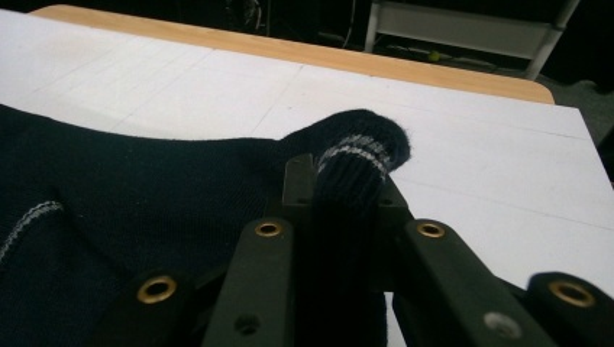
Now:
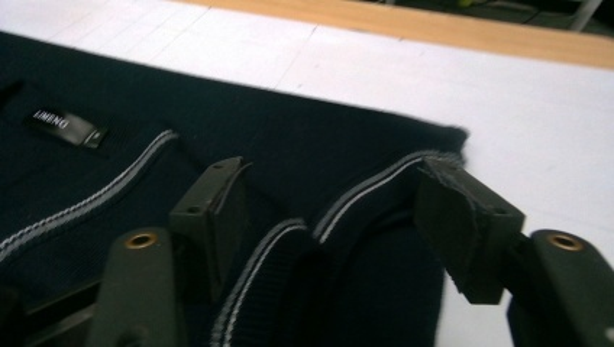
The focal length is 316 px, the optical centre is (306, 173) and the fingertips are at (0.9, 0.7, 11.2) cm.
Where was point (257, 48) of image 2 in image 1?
[254, 80]
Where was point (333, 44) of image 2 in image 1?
[317, 78]
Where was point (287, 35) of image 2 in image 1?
[279, 71]
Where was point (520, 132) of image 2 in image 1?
[461, 142]
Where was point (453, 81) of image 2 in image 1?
[412, 107]
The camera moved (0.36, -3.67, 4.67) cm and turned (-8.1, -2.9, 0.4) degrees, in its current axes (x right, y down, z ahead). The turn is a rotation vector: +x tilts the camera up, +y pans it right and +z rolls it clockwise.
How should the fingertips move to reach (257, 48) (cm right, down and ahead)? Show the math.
Same point in image 1: (254, 80)
Lens distortion: small
Without the rotation = (254, 80) rotated by (8.1, 2.9, -0.4) degrees = (267, 30)
Parallax in y = 30 - 48 = -18 px
Pixels from centre = 30 - 173 = -143 px
Depth = (focal length * move down - pixels from centre * move ahead) / parallax = (316 * (-3.67) - (-143) * 4.67) / (-18) = (-1159.72 - (-667.81)) / (-18) = -491.91 / (-18) = 27.3 cm
Right of the camera = (x - centre x) * depth / focal length = (257 - 306) * 27.3 / 316 = -4.2 cm
Down from the camera = (y - centre y) * depth / focal length = (48 - 173) * 27.3 / 316 = -10.8 cm
From the fingertips = (right, down, depth) - fingertips = (-4.2, -10.8, 27.3) - (0.9, 0.7, 11.2) = (-5.1, -11.5, 16.1) cm
Would closing now pinch that exact spot? no
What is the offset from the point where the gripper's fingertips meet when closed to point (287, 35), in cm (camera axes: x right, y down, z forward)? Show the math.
Same point in image 1: (279, 71)
Lens distortion: small
Without the rotation = (279, 71) rotated by (8.1, 2.9, -0.4) degrees = (293, 20)
Parallax in y = 20 - 35 = -15 px
Pixels from centre = 20 - 173 = -153 px
Depth = (focal length * move down - pixels from centre * move ahead) / parallax = (316 * (-3.67) - (-153) * 4.67) / (-15) = (-1159.72 - (-714.51)) / (-15) = -445.21 / (-15) = 29.7 cm
Right of the camera = (x - centre x) * depth / focal length = (287 - 306) * 29.7 / 316 = -1.8 cm
Down from the camera = (y - centre y) * depth / focal length = (35 - 173) * 29.7 / 316 = -13.0 cm
From the fingertips = (right, down, depth) - fingertips = (-1.8, -13.0, 29.7) - (0.9, 0.7, 11.2) = (-2.7, -13.7, 18.5) cm
Would closing now pinch that exact spot? no
